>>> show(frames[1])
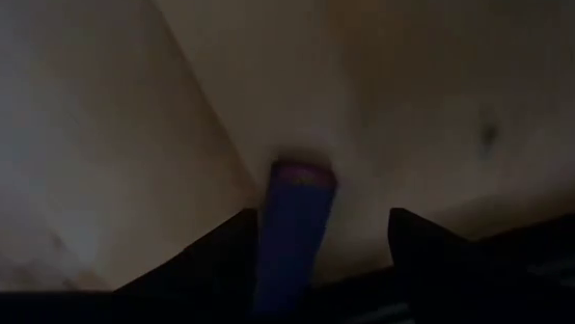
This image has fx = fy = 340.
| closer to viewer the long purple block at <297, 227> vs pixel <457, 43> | Pixel <457, 43> |
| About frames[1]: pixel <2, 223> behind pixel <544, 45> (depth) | 34 mm |
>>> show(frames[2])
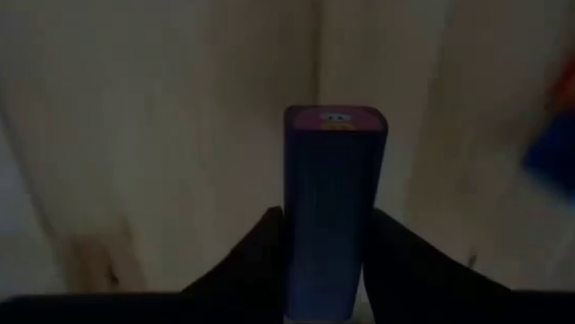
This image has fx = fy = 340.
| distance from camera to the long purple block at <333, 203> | 91 mm |
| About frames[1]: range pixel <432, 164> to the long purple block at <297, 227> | 62 mm |
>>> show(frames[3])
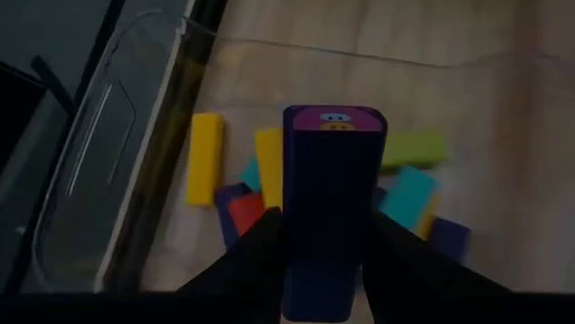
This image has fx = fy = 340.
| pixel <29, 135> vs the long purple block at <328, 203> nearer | The long purple block at <328, 203> |
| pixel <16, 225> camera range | 1365 mm |
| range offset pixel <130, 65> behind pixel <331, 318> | 192 mm |
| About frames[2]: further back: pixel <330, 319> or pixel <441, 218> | Pixel <441, 218> |
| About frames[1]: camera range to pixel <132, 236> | 154 mm |
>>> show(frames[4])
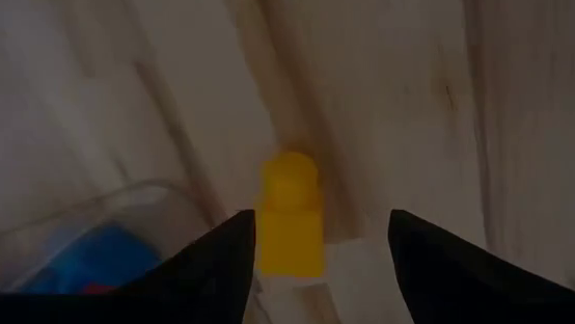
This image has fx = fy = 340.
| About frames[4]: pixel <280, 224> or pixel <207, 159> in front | Pixel <280, 224> |
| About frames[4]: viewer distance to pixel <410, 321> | 210 mm |
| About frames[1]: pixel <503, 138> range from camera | 134 mm |
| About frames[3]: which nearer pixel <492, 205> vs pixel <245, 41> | Pixel <492, 205> |
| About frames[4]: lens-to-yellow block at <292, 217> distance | 154 mm |
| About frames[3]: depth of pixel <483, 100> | 248 mm |
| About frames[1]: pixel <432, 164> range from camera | 139 mm |
